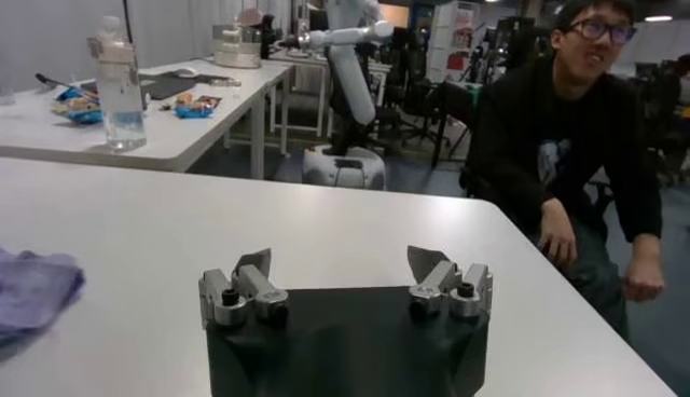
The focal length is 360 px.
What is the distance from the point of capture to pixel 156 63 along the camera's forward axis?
10.386 feet

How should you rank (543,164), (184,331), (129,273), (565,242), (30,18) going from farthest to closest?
(30,18), (543,164), (565,242), (129,273), (184,331)

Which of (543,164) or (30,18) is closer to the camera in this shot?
(543,164)

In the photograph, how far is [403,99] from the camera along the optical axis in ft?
12.385

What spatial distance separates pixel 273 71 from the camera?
2.122 m

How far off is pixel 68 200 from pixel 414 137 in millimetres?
3880

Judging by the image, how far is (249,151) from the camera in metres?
3.154

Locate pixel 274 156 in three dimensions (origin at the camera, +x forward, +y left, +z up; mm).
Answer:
(3104, 645, 395)

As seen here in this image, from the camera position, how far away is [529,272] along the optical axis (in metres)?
0.444

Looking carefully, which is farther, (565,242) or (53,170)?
(565,242)

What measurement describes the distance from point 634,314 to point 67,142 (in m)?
2.238

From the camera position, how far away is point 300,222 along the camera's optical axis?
1.636 feet

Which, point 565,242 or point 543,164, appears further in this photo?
point 543,164

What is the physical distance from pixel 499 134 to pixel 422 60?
9.683 feet

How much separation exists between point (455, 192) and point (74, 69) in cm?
271.7

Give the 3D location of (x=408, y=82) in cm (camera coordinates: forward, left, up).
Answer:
(372.6, -61.9, 125.1)

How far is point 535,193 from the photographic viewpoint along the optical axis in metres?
0.924

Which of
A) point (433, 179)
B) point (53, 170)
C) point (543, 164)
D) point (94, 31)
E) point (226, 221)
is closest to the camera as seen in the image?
point (226, 221)

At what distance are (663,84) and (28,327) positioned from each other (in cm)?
498.3

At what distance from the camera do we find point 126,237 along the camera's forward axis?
0.424 meters

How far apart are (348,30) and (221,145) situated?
1839mm

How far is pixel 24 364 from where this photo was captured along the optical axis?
266 mm

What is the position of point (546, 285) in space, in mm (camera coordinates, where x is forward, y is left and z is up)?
(423, -235, -99)
